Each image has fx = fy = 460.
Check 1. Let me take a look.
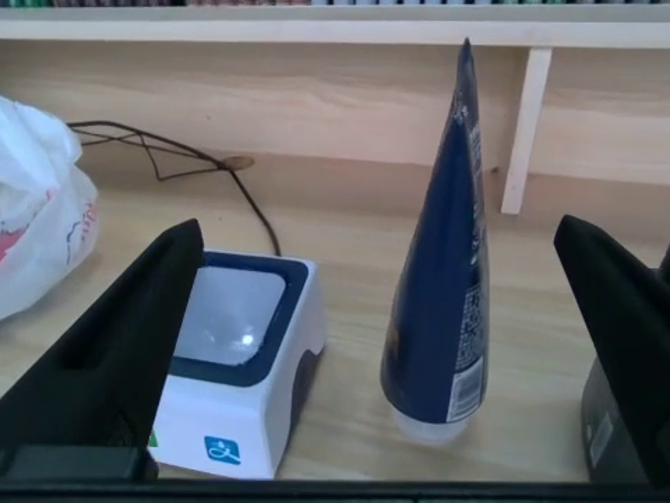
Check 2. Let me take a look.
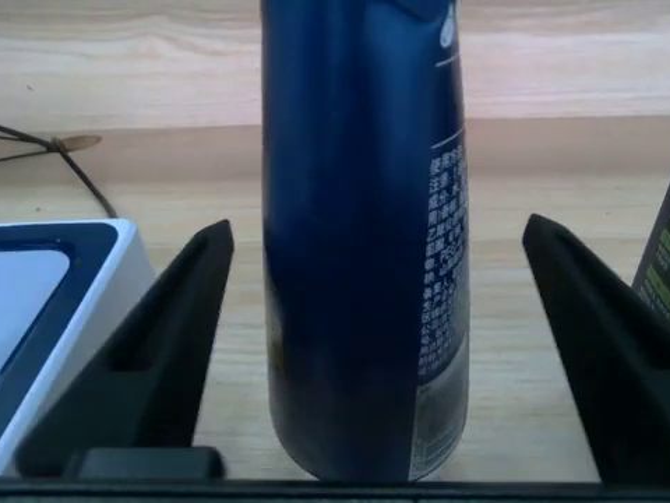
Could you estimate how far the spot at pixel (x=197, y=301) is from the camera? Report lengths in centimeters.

10.1 centimetres

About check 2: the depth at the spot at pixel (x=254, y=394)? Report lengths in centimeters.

17.7 centimetres

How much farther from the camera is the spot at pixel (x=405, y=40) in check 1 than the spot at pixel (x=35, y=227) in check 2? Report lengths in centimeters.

24.5 centimetres

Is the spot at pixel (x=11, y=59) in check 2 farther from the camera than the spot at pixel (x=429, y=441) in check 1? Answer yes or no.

Yes

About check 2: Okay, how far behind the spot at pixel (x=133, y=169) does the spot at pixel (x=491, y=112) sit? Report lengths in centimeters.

6.3 centimetres

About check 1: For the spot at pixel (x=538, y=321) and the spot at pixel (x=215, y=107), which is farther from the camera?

The spot at pixel (x=215, y=107)

